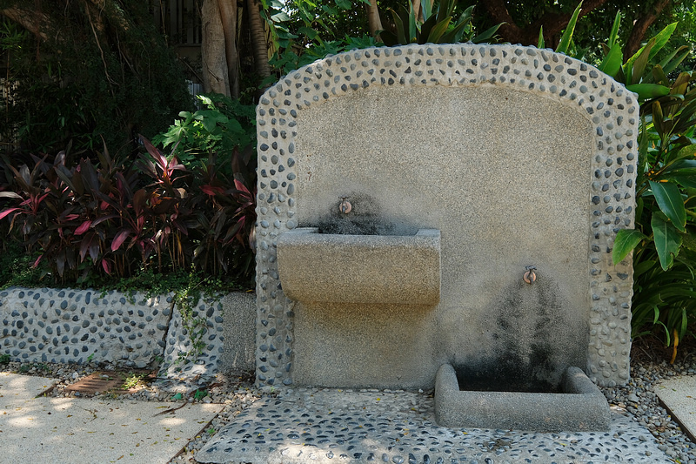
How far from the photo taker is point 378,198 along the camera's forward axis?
3609 mm

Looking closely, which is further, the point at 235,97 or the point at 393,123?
the point at 235,97

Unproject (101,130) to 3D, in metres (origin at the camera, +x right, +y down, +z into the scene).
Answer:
(-2.43, -1.00, 5.71)

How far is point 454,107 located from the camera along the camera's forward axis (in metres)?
3.52

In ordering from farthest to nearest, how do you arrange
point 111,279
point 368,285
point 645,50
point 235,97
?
point 235,97 → point 111,279 → point 645,50 → point 368,285

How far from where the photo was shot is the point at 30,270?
476 cm

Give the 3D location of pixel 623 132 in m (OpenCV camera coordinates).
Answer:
(1.61, -0.58, 3.40)

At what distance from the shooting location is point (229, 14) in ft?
19.6

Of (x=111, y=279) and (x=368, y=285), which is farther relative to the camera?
(x=111, y=279)

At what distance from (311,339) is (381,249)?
926 mm

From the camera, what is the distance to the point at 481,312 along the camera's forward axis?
3574 mm

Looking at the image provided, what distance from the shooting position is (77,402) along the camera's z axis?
3.62 m

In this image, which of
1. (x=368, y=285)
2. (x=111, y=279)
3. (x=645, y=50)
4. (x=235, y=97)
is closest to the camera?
(x=368, y=285)

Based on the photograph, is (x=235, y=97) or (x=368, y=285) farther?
(x=235, y=97)

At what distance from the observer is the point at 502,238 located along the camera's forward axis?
3.54 meters

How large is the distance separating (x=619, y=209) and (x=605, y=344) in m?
0.82

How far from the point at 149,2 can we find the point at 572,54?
4.55m

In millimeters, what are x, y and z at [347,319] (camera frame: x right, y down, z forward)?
(-3, 552, 3646)

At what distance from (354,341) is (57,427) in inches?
69.2

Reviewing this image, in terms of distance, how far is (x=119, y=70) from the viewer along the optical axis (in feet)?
18.9

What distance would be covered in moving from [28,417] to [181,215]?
1.62m

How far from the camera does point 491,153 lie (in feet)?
11.5

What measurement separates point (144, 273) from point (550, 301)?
9.49ft
